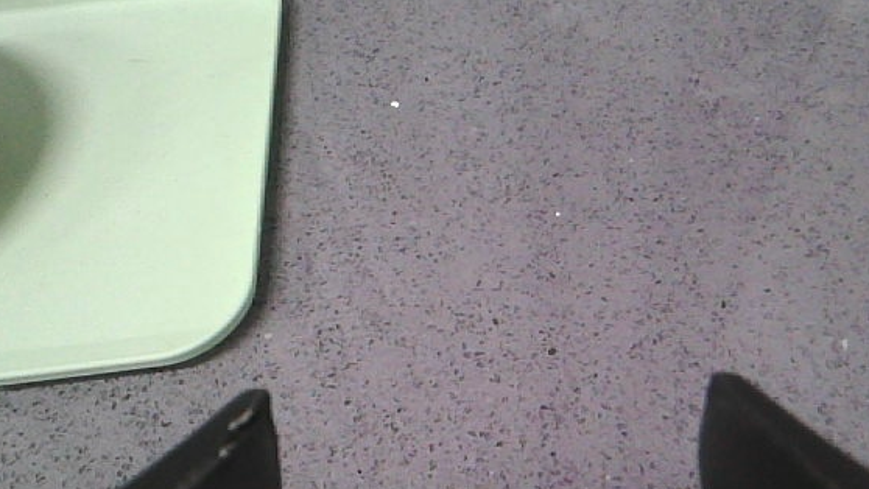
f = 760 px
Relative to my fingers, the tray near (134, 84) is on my left.
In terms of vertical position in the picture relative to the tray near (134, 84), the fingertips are further down.
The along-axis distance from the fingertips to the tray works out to 32.4 centimetres.
